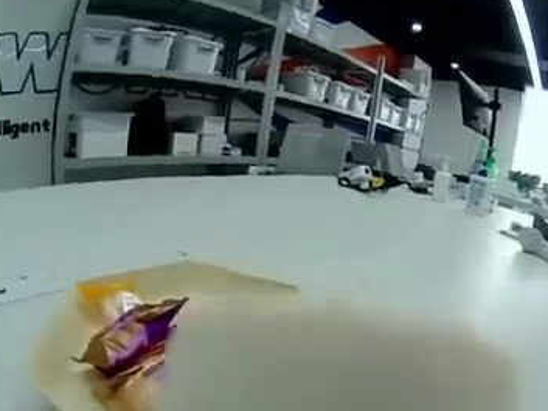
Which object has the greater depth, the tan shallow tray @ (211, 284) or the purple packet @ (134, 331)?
tan shallow tray

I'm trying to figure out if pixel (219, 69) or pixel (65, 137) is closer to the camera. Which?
pixel (65, 137)

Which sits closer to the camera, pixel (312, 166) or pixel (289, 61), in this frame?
pixel (312, 166)

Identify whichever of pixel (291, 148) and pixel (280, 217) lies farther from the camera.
pixel (291, 148)

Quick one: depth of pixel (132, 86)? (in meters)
2.2

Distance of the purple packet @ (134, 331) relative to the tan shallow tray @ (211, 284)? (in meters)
0.1

